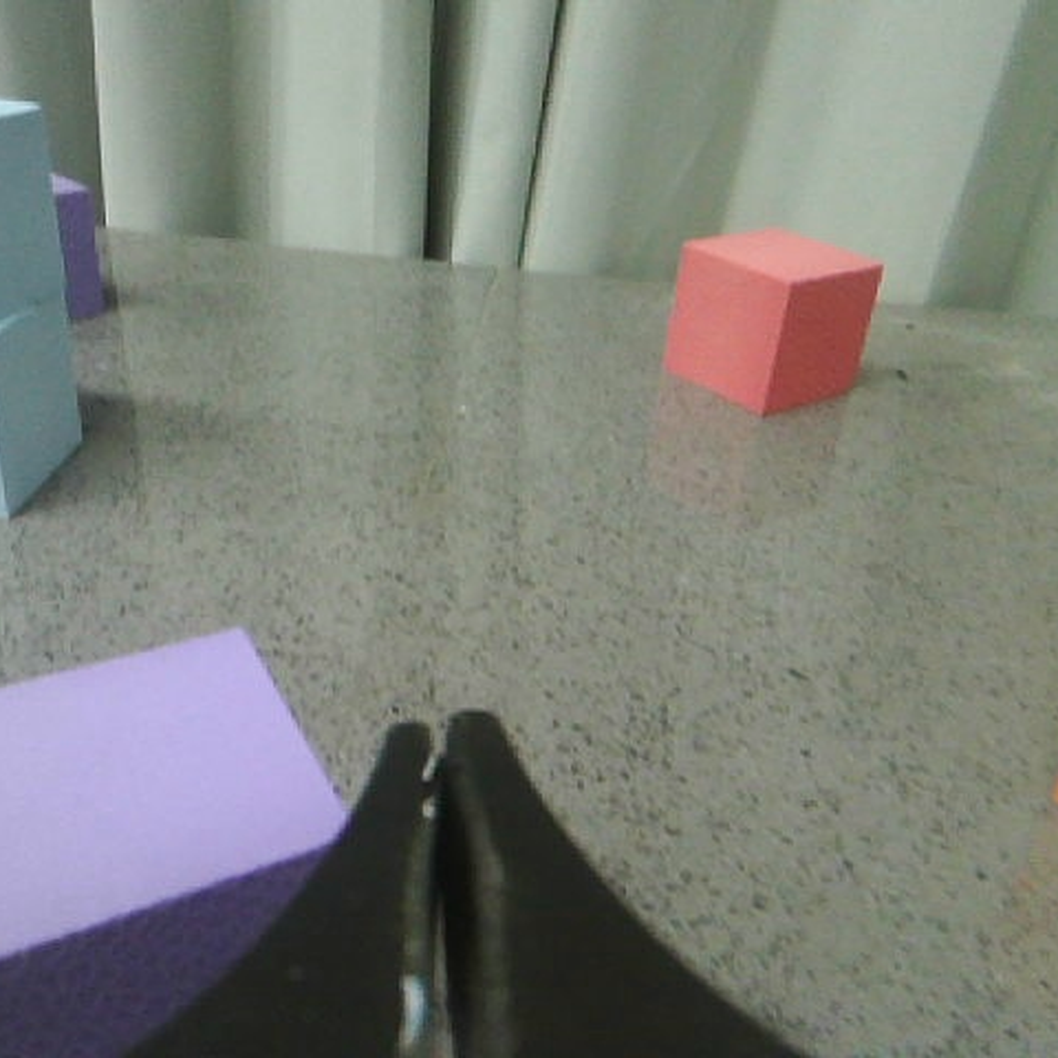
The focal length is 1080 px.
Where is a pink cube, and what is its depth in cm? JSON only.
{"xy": [772, 309], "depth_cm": 45.1}
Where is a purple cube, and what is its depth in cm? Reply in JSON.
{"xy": [131, 810], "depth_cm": 17.6}
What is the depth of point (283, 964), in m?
0.072
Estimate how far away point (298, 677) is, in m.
0.302
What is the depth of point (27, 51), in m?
0.646
